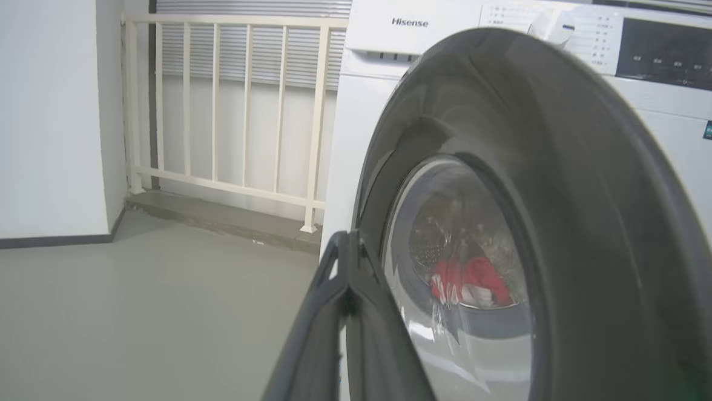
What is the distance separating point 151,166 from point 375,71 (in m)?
1.377

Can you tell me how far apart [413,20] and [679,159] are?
16.53 inches

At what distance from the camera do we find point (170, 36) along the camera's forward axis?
120.5cm

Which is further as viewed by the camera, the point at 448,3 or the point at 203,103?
the point at 203,103

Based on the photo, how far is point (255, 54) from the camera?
1.143 meters

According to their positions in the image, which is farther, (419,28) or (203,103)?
(203,103)

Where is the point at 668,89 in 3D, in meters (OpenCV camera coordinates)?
(0.417, -0.149, 0.368)

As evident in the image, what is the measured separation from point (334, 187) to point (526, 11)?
1.250 feet

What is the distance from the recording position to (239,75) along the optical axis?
1178 millimetres

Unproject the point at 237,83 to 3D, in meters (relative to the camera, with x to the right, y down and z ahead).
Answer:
(-0.478, -0.472, 1.192)

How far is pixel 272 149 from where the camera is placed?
123.4 cm

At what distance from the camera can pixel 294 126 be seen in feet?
3.894

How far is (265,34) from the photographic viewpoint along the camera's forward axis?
111.2cm

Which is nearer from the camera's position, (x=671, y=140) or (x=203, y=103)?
(x=671, y=140)

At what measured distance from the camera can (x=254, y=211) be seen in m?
1.422

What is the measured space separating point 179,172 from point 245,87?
1.754 ft

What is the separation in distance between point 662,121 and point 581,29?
167mm

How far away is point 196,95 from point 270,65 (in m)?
0.373

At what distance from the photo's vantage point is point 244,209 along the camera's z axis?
1.433 m

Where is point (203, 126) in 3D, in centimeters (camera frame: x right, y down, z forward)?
(-66.2, -31.9, 128.0)

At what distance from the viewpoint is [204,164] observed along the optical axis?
4.362ft
